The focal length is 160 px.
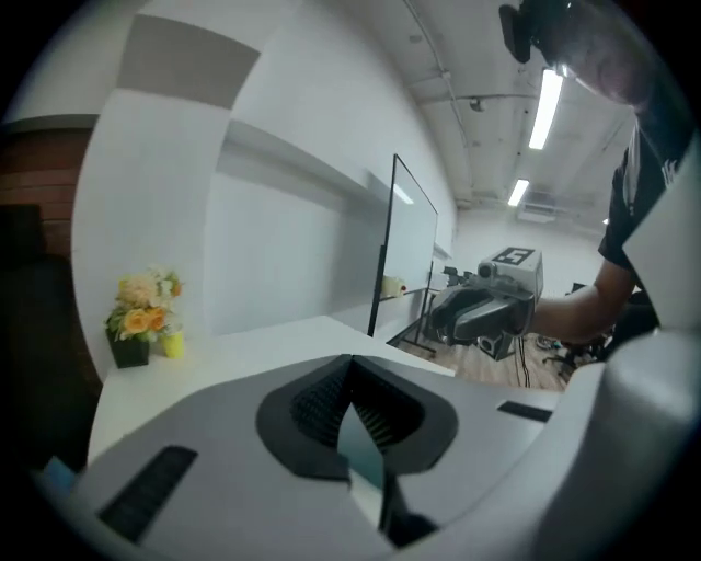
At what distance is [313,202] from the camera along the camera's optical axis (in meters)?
0.833

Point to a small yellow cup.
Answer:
[172, 346]

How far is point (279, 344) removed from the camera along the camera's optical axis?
47.6 centimetres

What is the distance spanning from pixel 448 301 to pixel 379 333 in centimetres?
168.0

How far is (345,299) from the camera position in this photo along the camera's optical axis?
1.188 metres

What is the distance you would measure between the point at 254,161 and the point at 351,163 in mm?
480

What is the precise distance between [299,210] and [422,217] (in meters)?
1.054

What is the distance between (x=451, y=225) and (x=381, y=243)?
3178 millimetres

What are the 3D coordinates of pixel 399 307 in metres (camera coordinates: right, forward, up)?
(0.625, 2.055, -0.412)

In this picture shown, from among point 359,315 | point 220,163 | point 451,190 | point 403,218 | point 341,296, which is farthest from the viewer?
point 451,190

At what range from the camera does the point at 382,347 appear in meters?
0.554

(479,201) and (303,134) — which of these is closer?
(303,134)

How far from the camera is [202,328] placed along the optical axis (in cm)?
38.9

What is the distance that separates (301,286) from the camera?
878 mm

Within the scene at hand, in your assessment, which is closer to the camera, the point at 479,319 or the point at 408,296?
the point at 479,319

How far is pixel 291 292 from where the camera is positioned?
835 mm

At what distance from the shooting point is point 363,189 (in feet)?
3.020

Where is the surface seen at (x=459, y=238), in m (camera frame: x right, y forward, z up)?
(3.156, 4.227, 1.080)
